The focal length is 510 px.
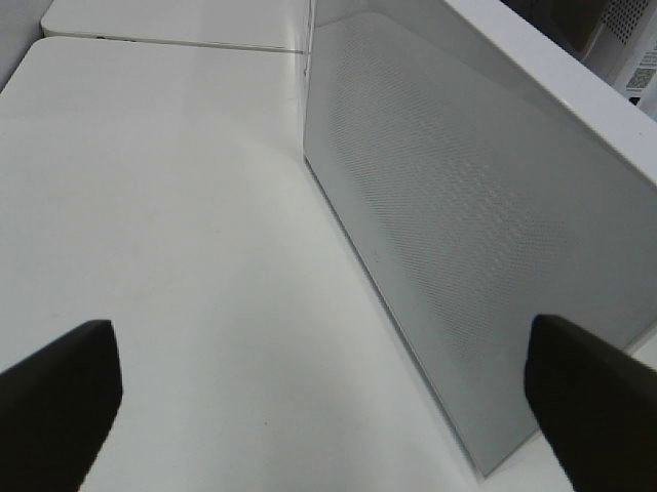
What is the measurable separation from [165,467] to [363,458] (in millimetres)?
130

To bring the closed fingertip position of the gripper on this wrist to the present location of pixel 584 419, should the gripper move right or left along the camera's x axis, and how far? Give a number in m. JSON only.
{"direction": "right", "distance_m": 0.050}

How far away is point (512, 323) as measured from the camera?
0.892ft

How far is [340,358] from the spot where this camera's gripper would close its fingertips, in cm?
28.1

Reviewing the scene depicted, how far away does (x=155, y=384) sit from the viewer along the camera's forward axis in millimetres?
368

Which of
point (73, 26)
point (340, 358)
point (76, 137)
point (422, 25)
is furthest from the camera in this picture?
point (73, 26)

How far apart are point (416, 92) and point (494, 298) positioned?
0.129 metres

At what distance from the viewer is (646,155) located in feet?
0.622

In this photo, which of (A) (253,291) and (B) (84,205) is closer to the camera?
(A) (253,291)

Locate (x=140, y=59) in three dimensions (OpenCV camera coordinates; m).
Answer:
(-0.236, -0.207, 0.646)

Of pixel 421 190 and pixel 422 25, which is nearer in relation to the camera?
pixel 422 25

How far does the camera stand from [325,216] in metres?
0.490

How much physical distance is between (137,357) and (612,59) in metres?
0.469

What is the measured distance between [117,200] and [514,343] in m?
0.377

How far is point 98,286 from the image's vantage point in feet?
1.378

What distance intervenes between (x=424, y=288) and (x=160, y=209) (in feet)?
0.871

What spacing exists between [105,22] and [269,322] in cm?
52.6

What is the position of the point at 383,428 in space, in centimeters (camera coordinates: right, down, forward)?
(4.0, 14.5, 35.8)

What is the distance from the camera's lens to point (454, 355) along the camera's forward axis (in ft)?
1.113

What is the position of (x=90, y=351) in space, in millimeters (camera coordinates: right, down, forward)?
(-49, 26, 105)

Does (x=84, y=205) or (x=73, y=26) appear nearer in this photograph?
(x=84, y=205)

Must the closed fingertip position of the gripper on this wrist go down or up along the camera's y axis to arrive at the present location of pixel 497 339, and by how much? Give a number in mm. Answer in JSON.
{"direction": "down", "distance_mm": 34}

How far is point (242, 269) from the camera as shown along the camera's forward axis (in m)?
0.442

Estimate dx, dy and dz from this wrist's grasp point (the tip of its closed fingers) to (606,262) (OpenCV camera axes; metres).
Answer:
(0.113, -0.016, 0.086)

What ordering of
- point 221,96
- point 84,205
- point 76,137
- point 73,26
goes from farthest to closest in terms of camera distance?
point 73,26
point 221,96
point 76,137
point 84,205

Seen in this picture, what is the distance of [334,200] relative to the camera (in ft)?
1.602

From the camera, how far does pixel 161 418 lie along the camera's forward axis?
1.156 ft
